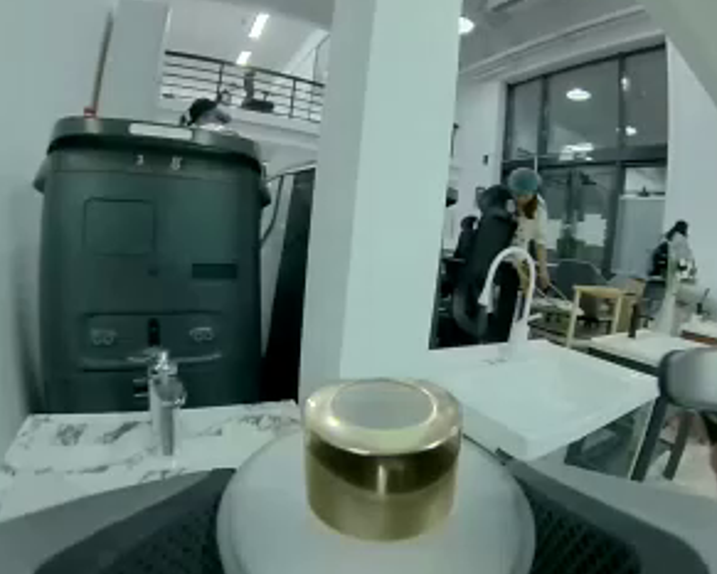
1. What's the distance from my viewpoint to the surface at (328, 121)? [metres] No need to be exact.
0.8 meters
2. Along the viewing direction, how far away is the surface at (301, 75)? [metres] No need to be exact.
5.8 meters
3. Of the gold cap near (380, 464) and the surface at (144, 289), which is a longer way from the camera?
the surface at (144, 289)
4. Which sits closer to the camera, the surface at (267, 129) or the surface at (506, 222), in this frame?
the surface at (506, 222)
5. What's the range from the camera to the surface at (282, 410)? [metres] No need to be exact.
0.6 meters
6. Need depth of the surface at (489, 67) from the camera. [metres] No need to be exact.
6.2 meters
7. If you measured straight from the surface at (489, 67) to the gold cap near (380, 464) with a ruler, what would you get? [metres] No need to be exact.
7.8 meters
